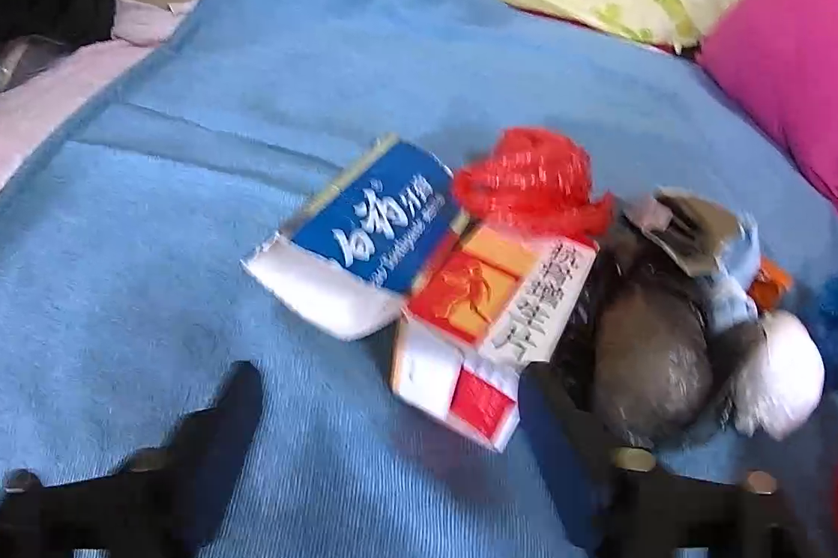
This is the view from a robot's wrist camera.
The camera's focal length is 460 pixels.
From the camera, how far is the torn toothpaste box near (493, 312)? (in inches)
5.5 in
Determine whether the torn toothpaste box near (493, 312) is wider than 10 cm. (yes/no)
no
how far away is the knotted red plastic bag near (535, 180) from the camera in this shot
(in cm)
18.1 cm
